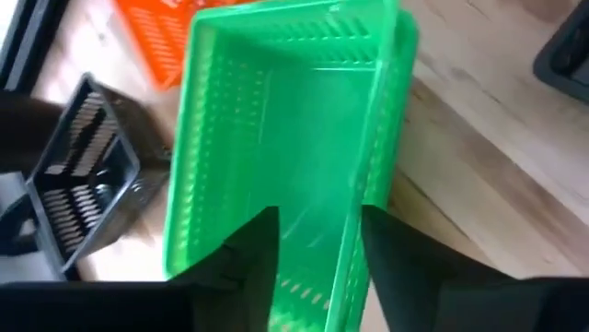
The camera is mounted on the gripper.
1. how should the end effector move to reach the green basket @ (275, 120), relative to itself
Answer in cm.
left 2.4 cm, then up 1.7 cm, then forward 10.2 cm
